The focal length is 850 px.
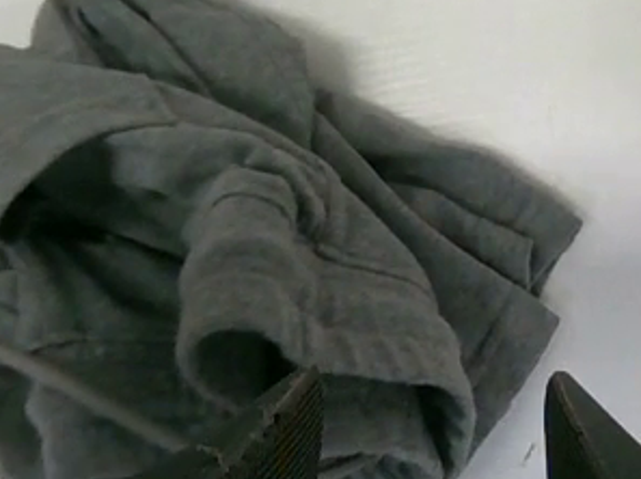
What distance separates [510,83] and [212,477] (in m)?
0.24

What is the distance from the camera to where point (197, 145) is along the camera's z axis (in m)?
0.27

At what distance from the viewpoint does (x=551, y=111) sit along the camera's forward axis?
0.31 meters

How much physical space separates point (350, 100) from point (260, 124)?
0.04 meters

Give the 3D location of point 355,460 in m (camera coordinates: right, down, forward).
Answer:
(0.011, 0.070, 0.267)

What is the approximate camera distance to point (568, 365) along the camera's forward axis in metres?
0.31

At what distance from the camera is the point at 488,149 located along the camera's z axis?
0.32m

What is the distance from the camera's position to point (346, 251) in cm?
26.6

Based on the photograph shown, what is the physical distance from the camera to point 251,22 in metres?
0.31

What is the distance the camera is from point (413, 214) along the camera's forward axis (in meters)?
0.30

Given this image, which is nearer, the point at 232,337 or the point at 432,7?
the point at 232,337

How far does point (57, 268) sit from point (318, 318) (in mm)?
101

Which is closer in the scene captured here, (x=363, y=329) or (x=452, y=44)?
(x=363, y=329)

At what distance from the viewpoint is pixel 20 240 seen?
0.29 m

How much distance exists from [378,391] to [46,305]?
0.364 feet

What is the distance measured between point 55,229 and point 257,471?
0.22 meters

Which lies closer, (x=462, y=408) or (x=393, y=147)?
(x=462, y=408)

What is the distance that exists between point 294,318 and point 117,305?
85mm

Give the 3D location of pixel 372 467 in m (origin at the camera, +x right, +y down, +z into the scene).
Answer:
(0.017, 0.074, 0.272)

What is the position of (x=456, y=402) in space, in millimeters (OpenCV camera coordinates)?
(42, 50, 255)

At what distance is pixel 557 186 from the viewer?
30.7 cm
